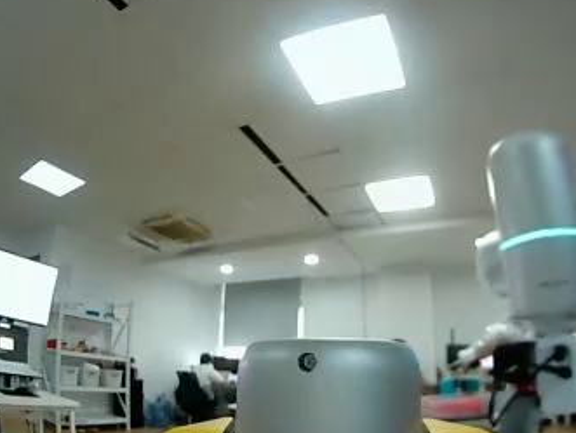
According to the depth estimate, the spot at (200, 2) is 1.68 m from the camera.
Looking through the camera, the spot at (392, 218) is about 4.04 m away.
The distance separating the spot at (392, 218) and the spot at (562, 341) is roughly 3.91 m.
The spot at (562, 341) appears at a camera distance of 0.25 m.
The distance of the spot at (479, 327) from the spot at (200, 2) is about 4.77 m.
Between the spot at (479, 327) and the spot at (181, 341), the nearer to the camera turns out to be the spot at (479, 327).
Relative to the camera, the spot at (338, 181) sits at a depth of 3.36 m.
